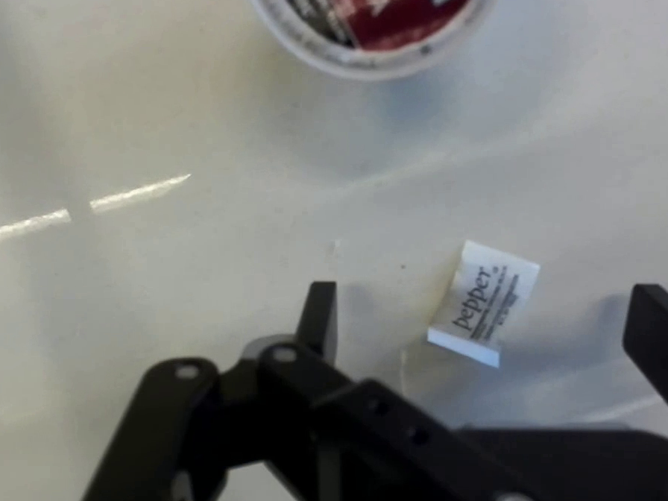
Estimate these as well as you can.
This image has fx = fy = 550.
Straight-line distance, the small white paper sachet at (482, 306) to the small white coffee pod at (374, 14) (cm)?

10 cm

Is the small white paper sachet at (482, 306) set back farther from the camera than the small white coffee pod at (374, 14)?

yes

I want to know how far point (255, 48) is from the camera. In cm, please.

15 cm

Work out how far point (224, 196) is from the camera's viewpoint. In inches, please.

6 in

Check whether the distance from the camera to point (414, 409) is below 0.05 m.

no

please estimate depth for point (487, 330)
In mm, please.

174 mm

